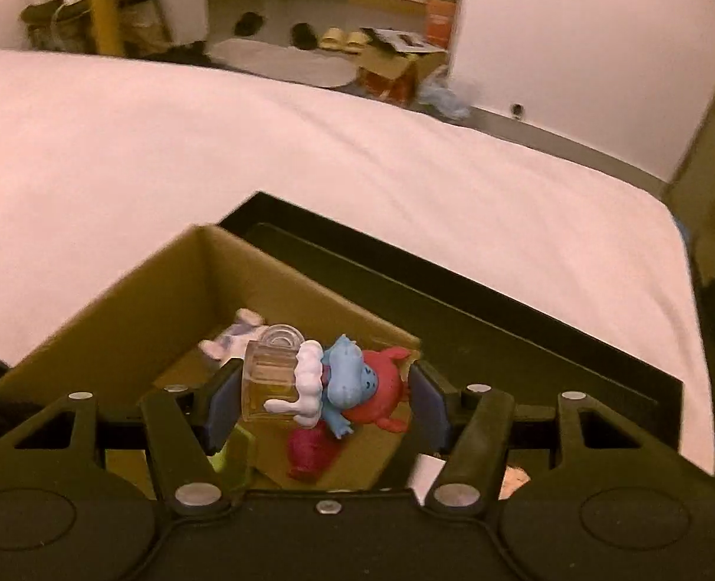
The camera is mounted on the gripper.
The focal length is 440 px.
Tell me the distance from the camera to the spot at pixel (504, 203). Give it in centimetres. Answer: approximately 45.5 cm
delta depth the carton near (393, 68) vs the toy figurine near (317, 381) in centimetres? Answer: approximately 118.4 cm
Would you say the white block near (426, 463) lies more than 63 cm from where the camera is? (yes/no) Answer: no
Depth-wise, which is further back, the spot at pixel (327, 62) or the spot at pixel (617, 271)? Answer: the spot at pixel (327, 62)
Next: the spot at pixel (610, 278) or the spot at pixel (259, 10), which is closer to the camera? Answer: the spot at pixel (610, 278)
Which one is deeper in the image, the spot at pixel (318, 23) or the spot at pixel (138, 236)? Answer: the spot at pixel (318, 23)
